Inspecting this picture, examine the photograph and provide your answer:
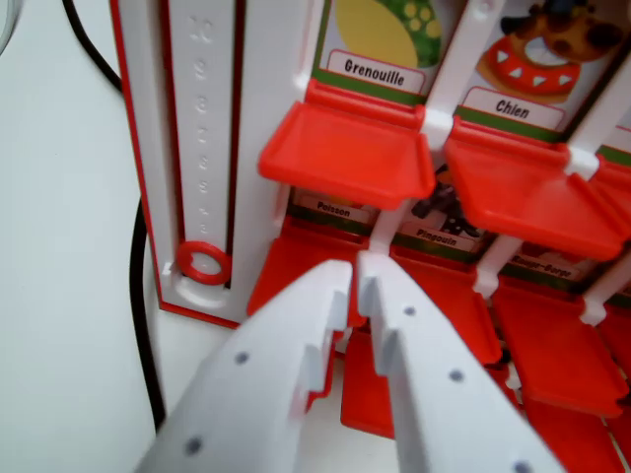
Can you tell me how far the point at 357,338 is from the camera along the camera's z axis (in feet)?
0.395

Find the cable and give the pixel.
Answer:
(144, 334)

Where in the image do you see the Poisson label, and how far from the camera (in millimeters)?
[334,210], 99 millimeters

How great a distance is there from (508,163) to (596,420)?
4.19 inches

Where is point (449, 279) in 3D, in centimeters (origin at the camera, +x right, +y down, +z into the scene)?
(3.6, 1.5, 9.6)

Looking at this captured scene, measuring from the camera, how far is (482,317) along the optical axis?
8.7cm

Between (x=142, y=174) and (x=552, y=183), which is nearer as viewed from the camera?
(x=552, y=183)

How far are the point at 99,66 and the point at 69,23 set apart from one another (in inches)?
1.18

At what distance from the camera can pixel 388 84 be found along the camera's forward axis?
75 mm

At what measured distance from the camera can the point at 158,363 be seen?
13.8cm

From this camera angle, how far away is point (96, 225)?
145mm

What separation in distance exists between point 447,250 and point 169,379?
0.118 m

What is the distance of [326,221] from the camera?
0.102 meters

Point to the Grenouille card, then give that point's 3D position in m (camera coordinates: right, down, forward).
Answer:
[381, 38], at (0.013, -0.038, 0.070)

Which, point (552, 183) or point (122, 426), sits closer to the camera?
point (552, 183)

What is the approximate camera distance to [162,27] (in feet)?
0.237

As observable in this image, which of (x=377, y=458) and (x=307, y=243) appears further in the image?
(x=377, y=458)

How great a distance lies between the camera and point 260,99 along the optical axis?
0.075 meters

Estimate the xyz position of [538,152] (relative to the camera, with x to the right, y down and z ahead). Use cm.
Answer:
(4.5, -1.5, 7.0)

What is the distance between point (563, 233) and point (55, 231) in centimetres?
17.4
